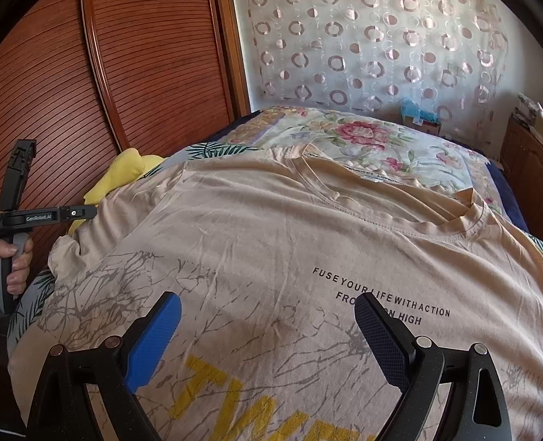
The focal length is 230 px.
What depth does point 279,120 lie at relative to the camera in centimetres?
105.9

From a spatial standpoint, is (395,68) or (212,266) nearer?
(212,266)

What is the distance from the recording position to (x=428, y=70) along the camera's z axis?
113.1 centimetres

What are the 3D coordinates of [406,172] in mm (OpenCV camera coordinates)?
(433, -160, 657)

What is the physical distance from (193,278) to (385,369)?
181 mm

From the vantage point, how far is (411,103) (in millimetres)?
1347

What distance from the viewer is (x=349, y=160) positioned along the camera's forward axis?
0.717 metres

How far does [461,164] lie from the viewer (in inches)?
28.28

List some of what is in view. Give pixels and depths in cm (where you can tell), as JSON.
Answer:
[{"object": "beige T-shirt", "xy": [288, 246]}, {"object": "floral-quilted bed", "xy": [373, 146], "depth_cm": 80.6}]

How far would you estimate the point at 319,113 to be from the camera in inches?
44.31

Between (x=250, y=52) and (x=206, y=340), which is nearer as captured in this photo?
(x=206, y=340)

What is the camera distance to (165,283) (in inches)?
8.14

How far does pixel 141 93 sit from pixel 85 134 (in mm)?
293

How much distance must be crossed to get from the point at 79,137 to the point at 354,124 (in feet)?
3.843

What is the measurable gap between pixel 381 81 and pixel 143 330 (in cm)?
193.5

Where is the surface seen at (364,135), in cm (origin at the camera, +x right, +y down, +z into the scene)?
(38.7, -35.9, 88.7)

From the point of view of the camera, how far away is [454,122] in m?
1.223

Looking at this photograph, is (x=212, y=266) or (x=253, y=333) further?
(x=212, y=266)
